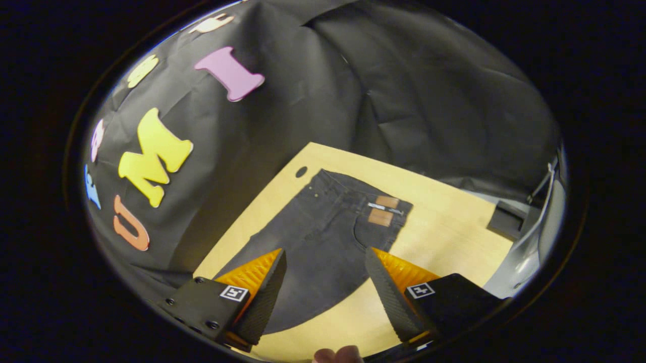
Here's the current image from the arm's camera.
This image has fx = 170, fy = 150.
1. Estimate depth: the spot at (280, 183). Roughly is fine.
0.41 m, roughly.
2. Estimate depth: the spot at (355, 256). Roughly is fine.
0.18 m, roughly.
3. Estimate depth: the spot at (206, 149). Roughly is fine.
0.28 m, roughly.
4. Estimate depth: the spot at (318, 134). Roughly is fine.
0.48 m, roughly.
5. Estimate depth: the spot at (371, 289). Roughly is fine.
0.15 m, roughly.
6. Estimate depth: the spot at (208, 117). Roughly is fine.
0.25 m, roughly.
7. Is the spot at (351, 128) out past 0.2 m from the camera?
yes
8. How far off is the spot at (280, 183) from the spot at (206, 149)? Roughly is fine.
0.21 m
